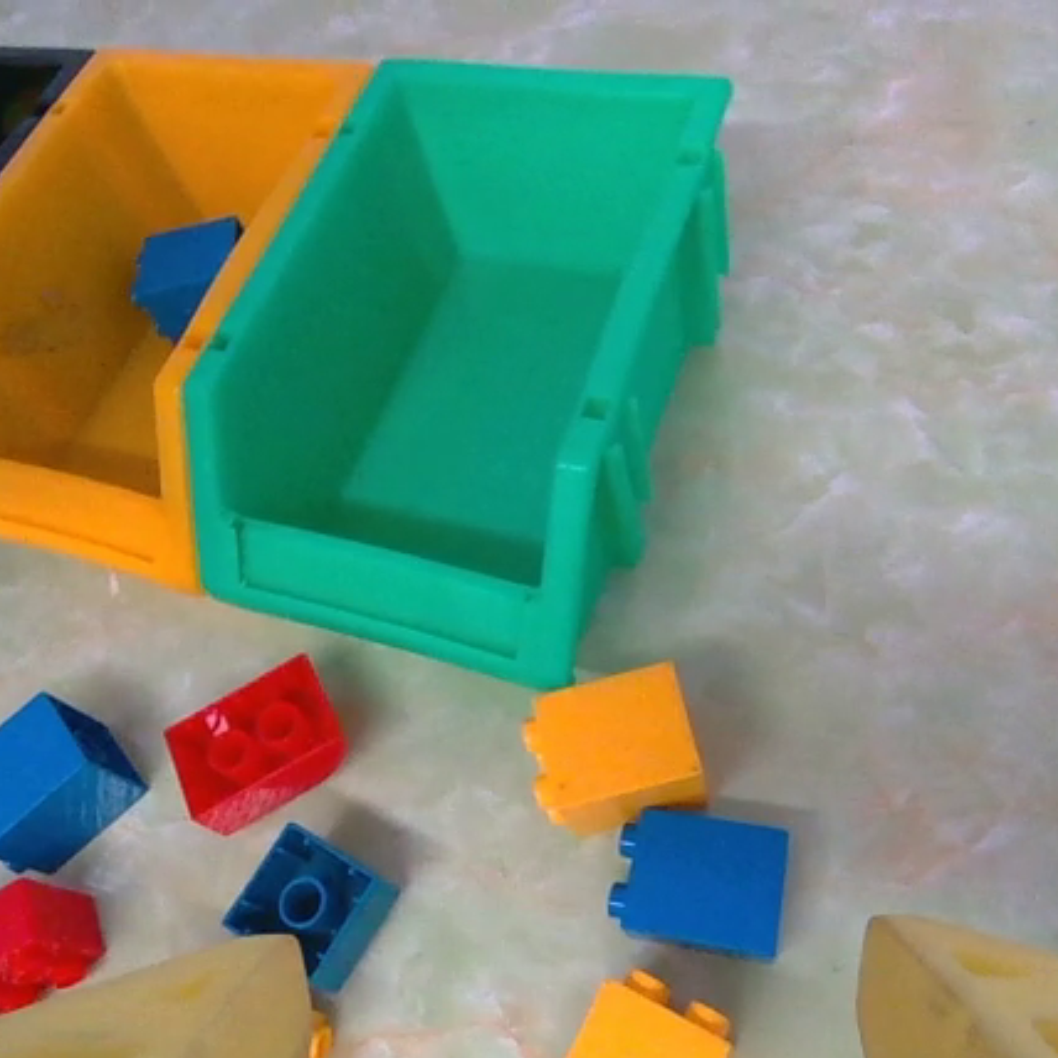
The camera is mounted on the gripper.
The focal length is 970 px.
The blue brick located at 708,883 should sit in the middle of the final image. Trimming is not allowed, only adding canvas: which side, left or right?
right
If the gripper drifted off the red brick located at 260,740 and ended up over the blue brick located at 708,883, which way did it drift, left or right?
right
